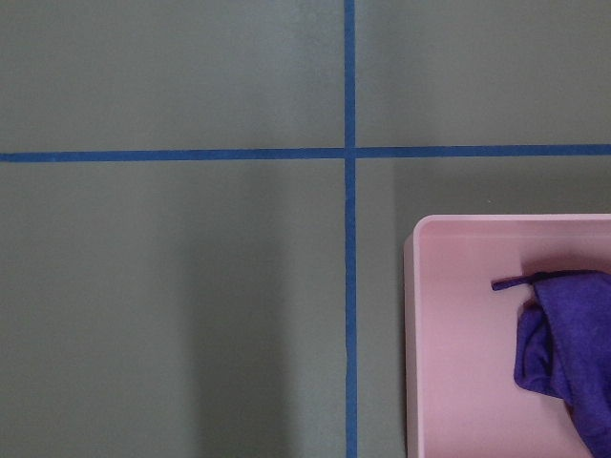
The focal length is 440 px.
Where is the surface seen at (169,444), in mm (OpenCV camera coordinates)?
(-128, 203, 412)

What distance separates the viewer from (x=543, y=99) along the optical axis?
40.9cm

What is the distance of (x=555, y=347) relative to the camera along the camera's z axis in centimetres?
36.1

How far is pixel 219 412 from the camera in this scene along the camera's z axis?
16.20 inches

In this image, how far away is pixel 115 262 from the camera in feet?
1.396

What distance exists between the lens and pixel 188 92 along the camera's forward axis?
0.430 metres

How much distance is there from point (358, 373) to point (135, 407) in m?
0.213

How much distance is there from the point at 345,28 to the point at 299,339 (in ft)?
0.982

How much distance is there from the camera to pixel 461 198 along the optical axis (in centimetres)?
40.9

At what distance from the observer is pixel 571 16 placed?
0.411 metres

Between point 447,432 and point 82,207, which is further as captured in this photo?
point 82,207

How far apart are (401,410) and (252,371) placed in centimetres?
14.1

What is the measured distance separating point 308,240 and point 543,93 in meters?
0.258

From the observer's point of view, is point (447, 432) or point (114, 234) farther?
point (114, 234)

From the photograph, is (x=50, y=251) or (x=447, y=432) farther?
(x=50, y=251)

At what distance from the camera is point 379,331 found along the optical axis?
1.335 feet

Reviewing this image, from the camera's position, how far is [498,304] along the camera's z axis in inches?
15.66

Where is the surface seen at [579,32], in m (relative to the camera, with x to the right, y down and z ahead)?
(0.255, -0.182, 0.410)

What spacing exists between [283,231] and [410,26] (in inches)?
9.05

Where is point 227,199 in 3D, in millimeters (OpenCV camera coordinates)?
(-76, -27, 422)

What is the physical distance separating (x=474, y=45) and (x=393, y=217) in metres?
0.179
